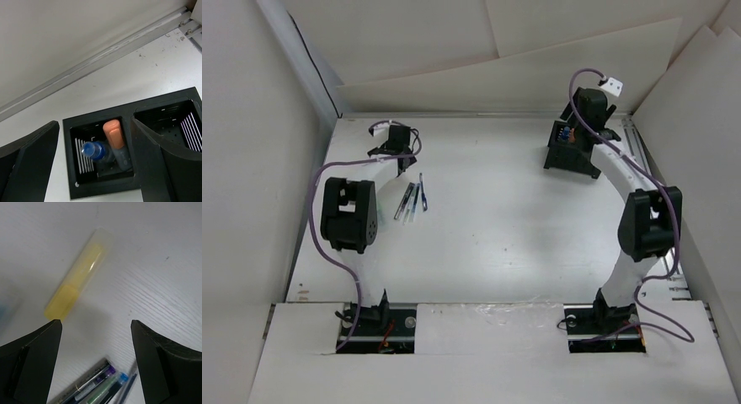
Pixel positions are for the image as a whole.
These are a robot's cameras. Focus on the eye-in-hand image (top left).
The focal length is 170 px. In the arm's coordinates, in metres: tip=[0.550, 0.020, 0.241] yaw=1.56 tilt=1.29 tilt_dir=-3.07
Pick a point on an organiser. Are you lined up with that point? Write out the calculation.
Organiser: pixel (103, 189)
Spot straight below the gripper: (113, 140)
Offset right in the image ≈ -0.011 m
Offset up in the image ≈ -0.060 m
Image right, in the arm's axes = (cos(yaw), sin(yaw)) = (cos(1.56), sin(1.56)) = (0.011, 1.000)
Image up, in the arm's axes = (-sin(yaw), cos(yaw)) = (-1.000, 0.011)
Move = offset right * image right + offset up * image up = -0.011 * (0.011, 1.000) + (-0.060) * (-1.000, 0.011) = (0.060, -0.012) m
Target = tip + move = (0.550, 0.020) + (0.060, -0.012) = (0.610, 0.008) m
Distance to move = sqrt(0.060^2 + (-0.012)^2) = 0.061 m
Lined up (within 0.02 m)? 0.061 >= 0.02, so no
